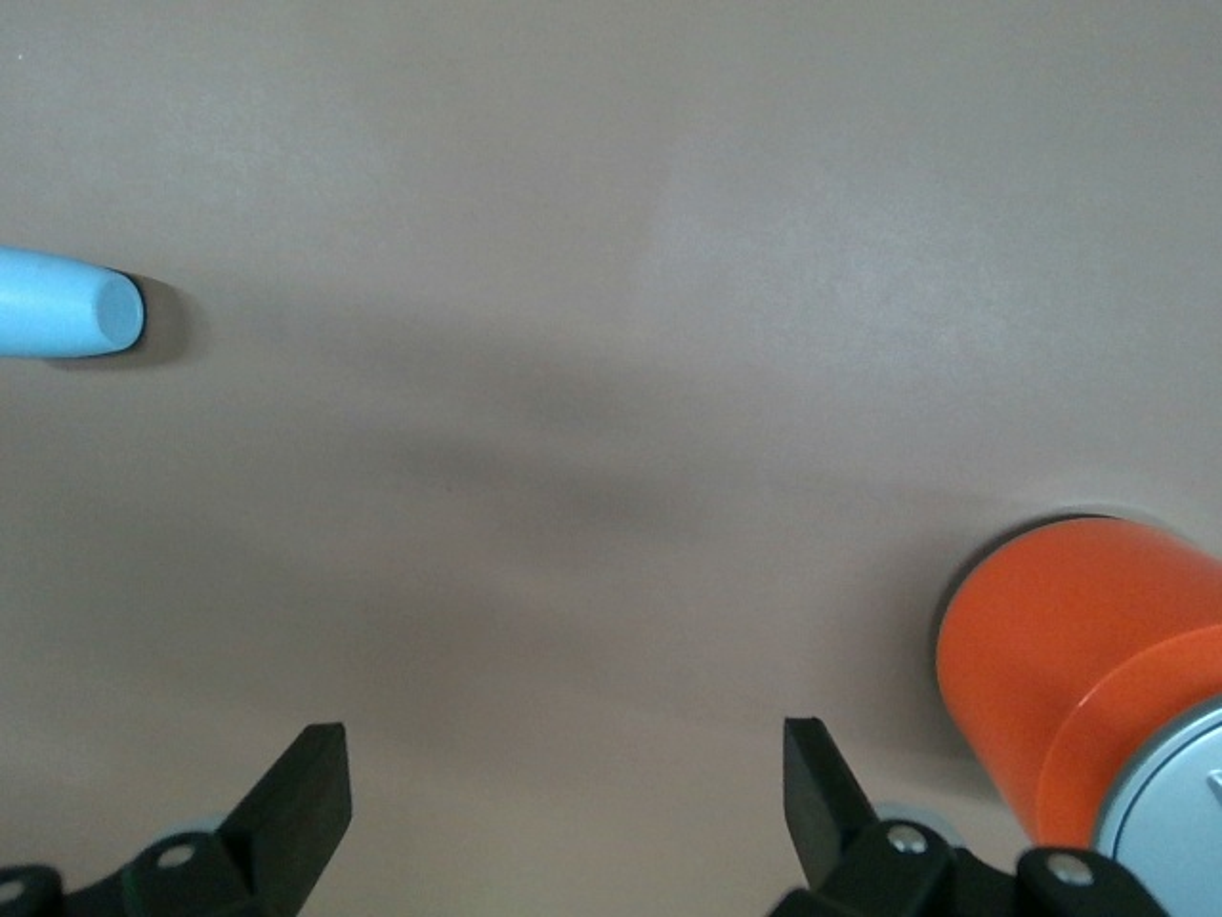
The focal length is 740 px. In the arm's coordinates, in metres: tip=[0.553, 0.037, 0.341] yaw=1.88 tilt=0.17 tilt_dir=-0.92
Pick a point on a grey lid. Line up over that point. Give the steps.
Grey lid: pixel (1182, 803)
Spot straight below the gripper: (678, 462)
Error right in the picture ≈ 0.212 m
Error up in the picture ≈ -0.098 m
Picture right, in the arm's axes = (cos(yaw), sin(yaw)) = (cos(1.88), sin(1.88)) = (-0.304, 0.953)
Picture up, in the arm's axes = (-sin(yaw), cos(yaw)) = (-0.953, -0.304)
Move = error right × picture right + error up × picture up = 0.212 × (-0.304, 0.953) + (-0.098) × (-0.953, -0.304) = (0.029, 0.232) m
Goal = tip + move = (0.553, 0.037) + (0.029, 0.232) = (0.582, 0.269) m
Distance to move = √(0.029² + 0.232²) = 0.234 m
Lined up before the move (within 0.02 m)? 0.234 ≥ 0.02, so no
